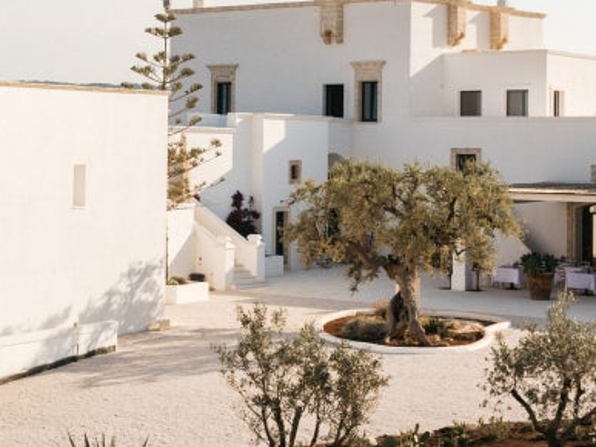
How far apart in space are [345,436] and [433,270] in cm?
876

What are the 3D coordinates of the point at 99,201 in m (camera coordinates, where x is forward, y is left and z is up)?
(18.65, 3.01, 0.35)

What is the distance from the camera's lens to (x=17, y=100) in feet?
55.9

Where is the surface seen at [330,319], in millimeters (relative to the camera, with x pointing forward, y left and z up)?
(19994, -522, -1540)

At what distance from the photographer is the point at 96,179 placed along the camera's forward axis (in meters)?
18.6

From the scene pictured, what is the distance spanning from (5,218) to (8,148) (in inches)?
37.7

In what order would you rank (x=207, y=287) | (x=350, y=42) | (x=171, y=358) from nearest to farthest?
(x=171, y=358) < (x=207, y=287) < (x=350, y=42)

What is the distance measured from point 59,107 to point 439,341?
655cm

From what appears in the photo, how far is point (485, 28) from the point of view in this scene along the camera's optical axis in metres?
33.9

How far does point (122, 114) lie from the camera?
18950mm

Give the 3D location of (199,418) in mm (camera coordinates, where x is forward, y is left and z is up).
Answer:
(14007, 1107, -2175)

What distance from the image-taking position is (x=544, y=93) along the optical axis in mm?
30771

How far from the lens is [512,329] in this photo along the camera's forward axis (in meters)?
19.6

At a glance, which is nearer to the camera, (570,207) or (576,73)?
(570,207)

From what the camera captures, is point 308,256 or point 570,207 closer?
point 308,256

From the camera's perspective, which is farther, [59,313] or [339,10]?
[339,10]

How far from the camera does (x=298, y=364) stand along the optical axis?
10105mm

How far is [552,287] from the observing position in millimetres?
23732

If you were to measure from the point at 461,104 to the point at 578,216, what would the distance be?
21.6ft

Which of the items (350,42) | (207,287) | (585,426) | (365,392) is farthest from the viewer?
(350,42)

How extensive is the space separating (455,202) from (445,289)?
6368 millimetres

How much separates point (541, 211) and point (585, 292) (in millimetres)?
3061

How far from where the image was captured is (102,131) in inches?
733
